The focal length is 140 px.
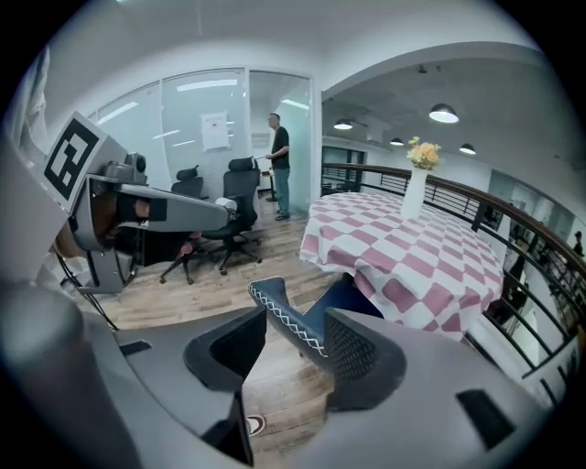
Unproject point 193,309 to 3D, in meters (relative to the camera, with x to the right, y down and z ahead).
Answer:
(-0.840, 0.602, 0.942)

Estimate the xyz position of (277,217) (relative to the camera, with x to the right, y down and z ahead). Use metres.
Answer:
(-0.280, -0.375, 2.514)

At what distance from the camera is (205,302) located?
101.1 centimetres

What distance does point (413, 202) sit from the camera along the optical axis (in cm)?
50.6

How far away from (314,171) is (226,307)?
2.109 m

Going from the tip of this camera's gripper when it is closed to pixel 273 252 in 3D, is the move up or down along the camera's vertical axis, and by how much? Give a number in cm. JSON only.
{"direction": "down", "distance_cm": 12.3}

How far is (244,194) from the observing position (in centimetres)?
113.6

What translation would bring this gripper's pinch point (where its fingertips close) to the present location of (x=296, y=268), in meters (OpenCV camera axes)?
(0.039, 0.266, 1.292)

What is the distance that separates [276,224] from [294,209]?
2.159 ft

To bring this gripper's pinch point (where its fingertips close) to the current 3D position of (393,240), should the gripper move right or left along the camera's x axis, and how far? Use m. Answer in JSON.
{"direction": "right", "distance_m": 0.321}

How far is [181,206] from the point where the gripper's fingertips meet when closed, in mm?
118

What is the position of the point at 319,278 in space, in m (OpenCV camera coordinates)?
(0.246, 0.388, 1.263)

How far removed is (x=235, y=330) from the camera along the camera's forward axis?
0.227ft

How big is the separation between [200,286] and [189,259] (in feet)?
1.783

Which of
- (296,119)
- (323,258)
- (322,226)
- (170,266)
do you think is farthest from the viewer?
(296,119)

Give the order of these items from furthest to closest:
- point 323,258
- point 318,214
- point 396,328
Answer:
point 318,214
point 323,258
point 396,328

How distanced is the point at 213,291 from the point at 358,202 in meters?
1.363

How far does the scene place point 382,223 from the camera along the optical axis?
1.580 feet

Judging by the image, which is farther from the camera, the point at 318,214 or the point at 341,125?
the point at 341,125

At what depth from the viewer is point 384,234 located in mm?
407

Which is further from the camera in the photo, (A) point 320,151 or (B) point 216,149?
(A) point 320,151

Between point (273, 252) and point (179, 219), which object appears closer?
point (179, 219)

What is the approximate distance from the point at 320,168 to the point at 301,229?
103.3 cm

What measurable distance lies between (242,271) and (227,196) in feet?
2.953

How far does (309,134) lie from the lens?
1801 mm

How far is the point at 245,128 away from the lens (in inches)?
57.67

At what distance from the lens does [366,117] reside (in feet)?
11.081
